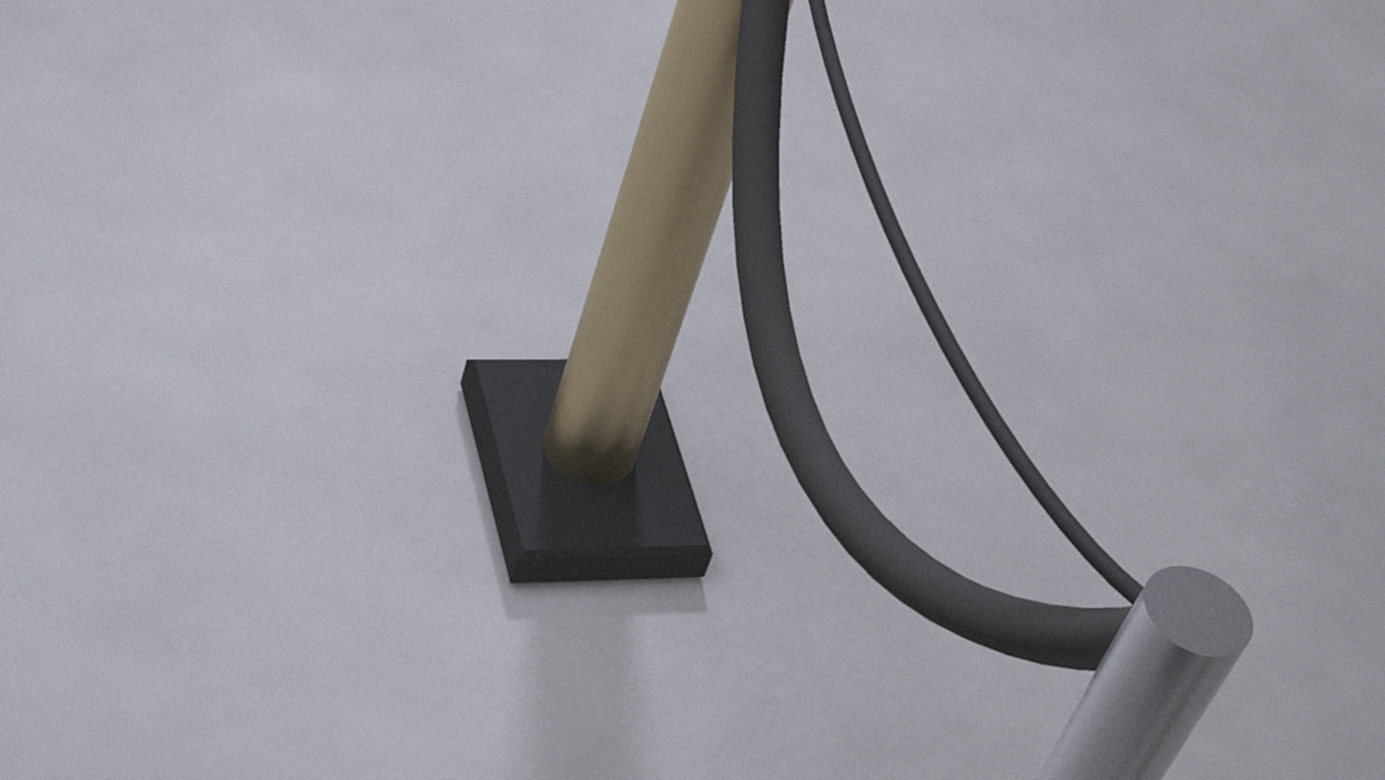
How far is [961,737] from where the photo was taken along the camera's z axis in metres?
0.783

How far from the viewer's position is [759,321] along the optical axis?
25.93 inches

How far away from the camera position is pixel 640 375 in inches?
30.10

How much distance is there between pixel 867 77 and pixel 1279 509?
0.239 metres

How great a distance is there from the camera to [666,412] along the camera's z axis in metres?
0.828

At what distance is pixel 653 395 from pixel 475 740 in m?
0.117

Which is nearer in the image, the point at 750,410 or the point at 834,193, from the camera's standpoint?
the point at 750,410

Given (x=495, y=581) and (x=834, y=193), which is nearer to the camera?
(x=495, y=581)

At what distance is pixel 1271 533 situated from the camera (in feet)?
2.890

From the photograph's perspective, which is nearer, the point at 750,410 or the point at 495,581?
the point at 495,581

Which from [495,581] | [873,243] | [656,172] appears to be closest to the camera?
[656,172]

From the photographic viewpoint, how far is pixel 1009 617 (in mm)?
527

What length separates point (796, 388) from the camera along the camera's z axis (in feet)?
2.122

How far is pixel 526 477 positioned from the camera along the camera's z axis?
0.792 metres

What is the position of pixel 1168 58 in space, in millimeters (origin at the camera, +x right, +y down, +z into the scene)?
(195, -136, 1064)

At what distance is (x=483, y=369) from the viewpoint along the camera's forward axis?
820 mm

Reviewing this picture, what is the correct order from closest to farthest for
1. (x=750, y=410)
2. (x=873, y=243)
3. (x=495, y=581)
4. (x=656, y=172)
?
(x=656, y=172)
(x=495, y=581)
(x=750, y=410)
(x=873, y=243)

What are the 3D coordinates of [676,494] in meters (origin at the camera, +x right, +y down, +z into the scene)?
(-0.005, 0.032, 0.803)

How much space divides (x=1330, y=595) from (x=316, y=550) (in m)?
0.339

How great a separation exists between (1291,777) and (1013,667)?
0.092 metres

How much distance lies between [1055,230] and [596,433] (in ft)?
0.848

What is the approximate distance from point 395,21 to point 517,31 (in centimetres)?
4.6

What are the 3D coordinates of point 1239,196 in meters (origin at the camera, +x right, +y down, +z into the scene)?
(0.213, -0.075, 1.010)
